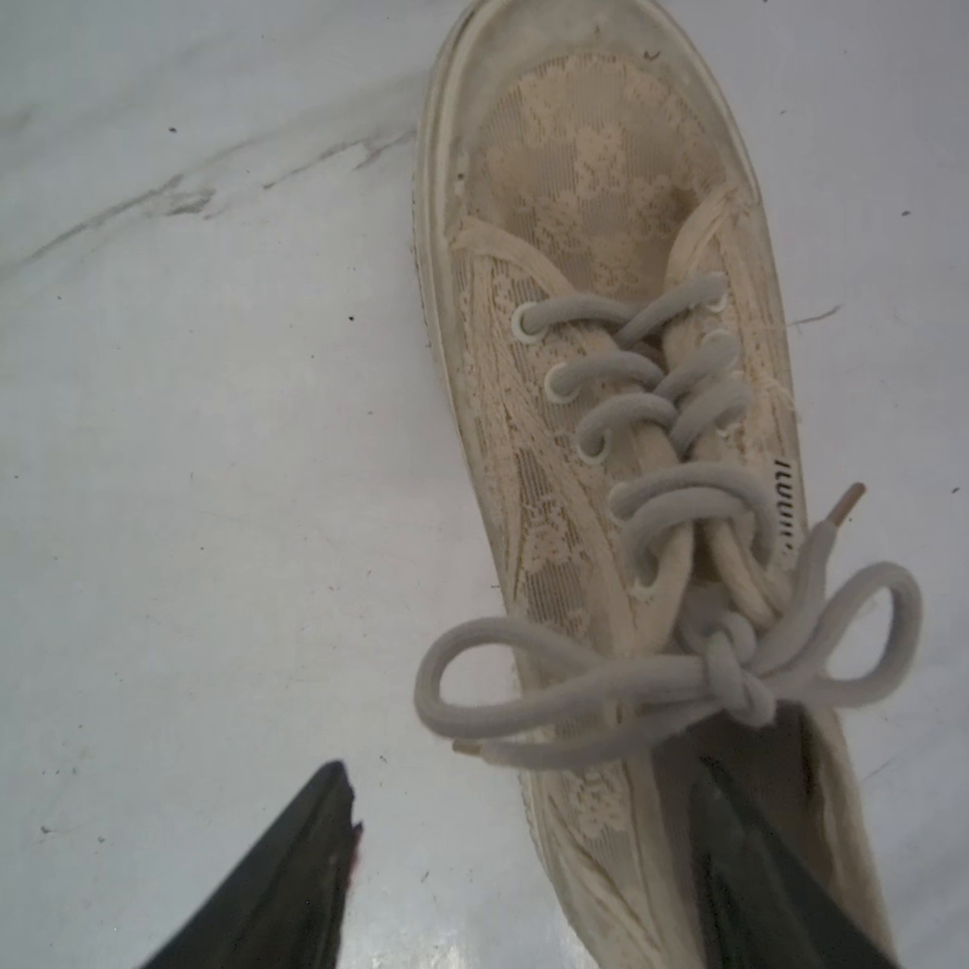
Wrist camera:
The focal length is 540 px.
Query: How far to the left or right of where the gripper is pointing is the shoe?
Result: right: 19 mm
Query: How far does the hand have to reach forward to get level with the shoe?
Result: approximately 83 mm
